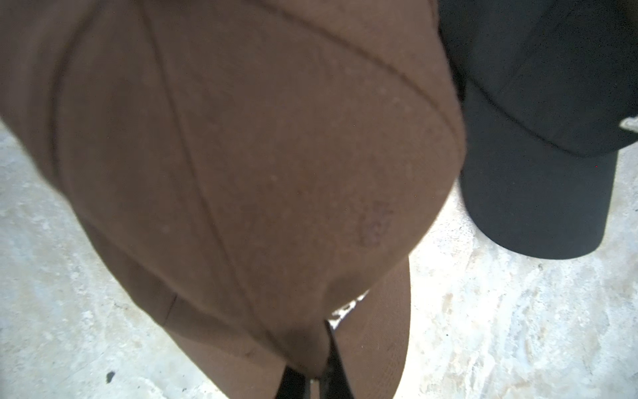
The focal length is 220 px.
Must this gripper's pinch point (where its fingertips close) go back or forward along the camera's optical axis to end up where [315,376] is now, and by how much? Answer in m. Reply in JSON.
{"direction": "back", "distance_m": 0.030}

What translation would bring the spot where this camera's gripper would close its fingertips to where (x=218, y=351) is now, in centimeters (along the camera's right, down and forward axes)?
(-6.1, 3.8, 4.7)

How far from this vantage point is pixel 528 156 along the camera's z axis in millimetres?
168

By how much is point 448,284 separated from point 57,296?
278 millimetres

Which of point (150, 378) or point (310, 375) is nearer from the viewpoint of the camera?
point (310, 375)

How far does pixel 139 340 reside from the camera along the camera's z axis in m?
0.15

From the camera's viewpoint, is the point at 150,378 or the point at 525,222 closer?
the point at 150,378

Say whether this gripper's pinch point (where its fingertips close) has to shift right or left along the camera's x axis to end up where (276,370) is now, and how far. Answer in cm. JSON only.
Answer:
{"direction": "left", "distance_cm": 2.4}

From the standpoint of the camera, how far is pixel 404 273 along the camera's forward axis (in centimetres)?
17.7

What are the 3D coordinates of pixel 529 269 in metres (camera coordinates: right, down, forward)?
(0.195, 0.057, 0.202)

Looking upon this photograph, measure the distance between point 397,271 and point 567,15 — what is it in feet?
0.61

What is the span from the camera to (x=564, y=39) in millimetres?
142

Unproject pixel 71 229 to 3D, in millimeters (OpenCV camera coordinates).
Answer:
(-156, 16, 143)

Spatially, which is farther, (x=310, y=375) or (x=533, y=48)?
(x=533, y=48)

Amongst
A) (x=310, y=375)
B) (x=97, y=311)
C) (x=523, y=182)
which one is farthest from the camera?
(x=523, y=182)

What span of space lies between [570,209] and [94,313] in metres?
0.35

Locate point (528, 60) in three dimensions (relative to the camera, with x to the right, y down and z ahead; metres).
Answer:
(0.143, -0.088, 0.148)

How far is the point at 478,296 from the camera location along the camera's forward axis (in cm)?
19.2

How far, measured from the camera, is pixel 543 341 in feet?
0.66

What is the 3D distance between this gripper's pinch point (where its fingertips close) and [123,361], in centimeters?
14.2

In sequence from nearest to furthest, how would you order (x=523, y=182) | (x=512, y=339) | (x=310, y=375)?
1. (x=310, y=375)
2. (x=523, y=182)
3. (x=512, y=339)

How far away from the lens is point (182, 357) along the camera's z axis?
15.1 cm

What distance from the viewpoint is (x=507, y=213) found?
17.9 centimetres

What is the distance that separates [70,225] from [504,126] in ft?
1.00

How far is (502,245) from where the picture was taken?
0.19 metres

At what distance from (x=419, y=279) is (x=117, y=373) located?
0.22 metres

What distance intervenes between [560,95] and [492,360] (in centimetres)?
20.0
